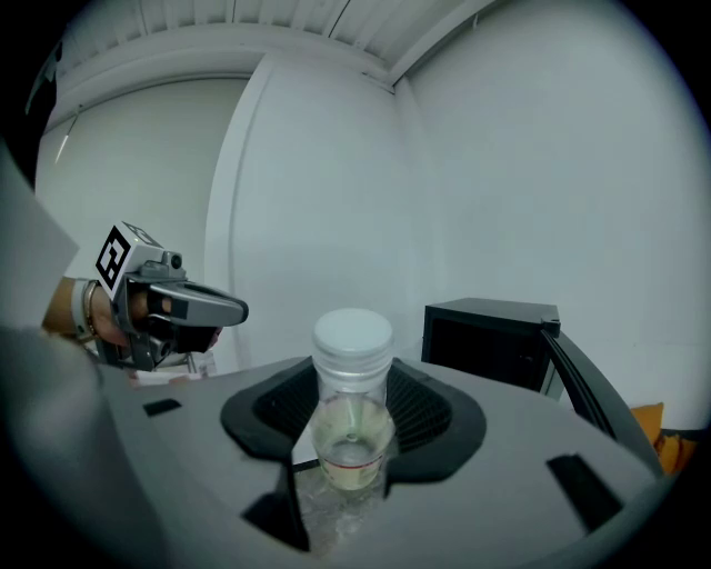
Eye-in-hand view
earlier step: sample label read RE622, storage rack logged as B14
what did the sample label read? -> RE622
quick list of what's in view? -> capped clear bottle, black gripper jaws, hand-held device with marker, person's hand, dark box with open door, orange item, white walls
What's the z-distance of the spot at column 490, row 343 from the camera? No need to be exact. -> 0.38 m
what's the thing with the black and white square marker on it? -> It's a hand-held gripper device with a marker cube on top, held in someone's hand.
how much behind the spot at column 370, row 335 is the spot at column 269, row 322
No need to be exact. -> 0.53 m
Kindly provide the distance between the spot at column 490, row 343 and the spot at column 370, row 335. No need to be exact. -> 0.50 m
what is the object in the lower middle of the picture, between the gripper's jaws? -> It's a small clear bottle with a white cap.
